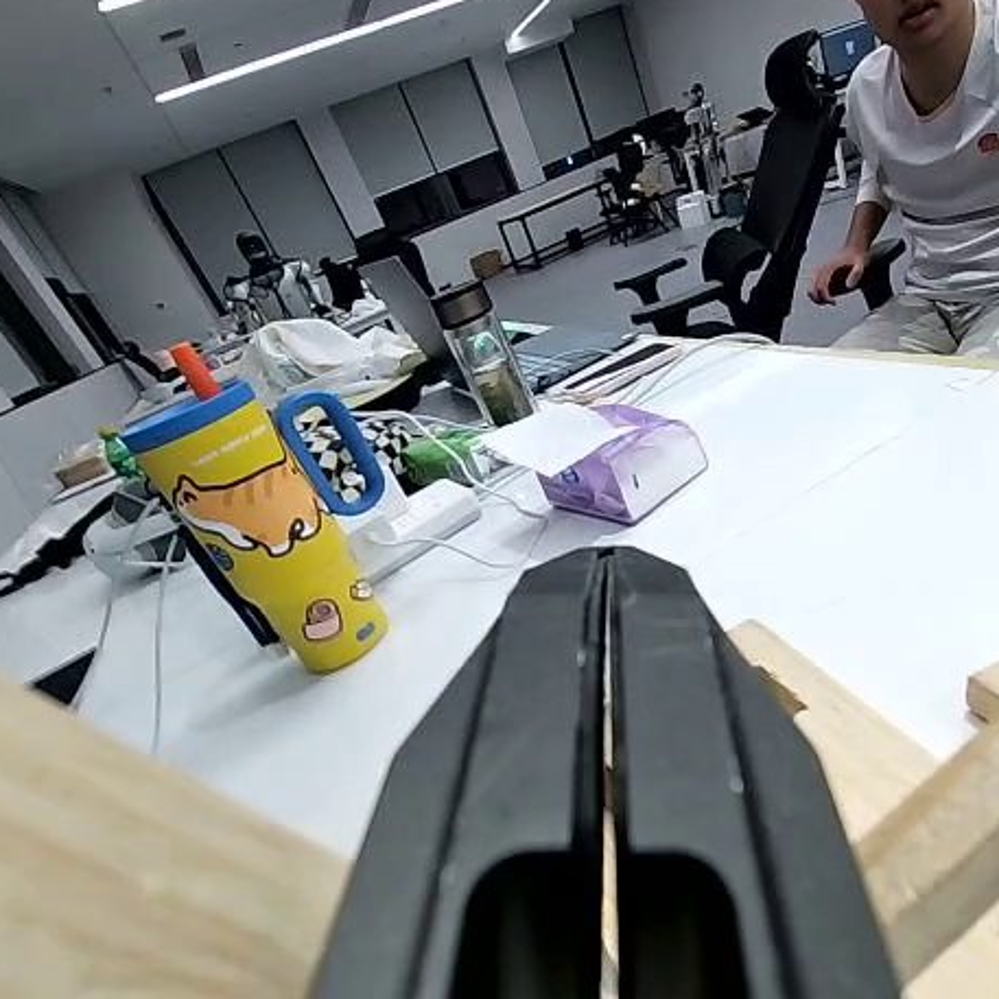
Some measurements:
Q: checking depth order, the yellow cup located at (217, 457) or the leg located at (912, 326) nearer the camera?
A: The yellow cup.
